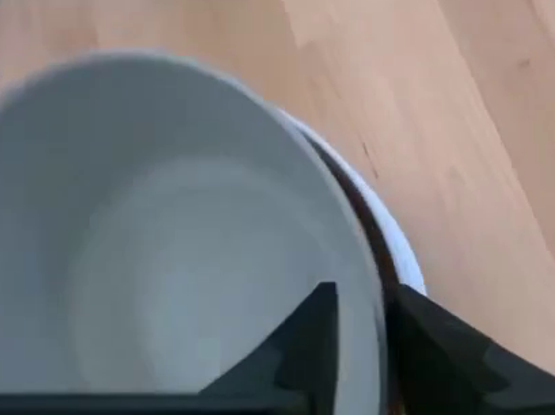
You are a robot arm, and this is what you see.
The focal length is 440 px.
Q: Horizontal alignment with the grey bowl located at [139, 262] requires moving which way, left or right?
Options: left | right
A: left
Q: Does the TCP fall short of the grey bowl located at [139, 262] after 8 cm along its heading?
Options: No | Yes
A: No
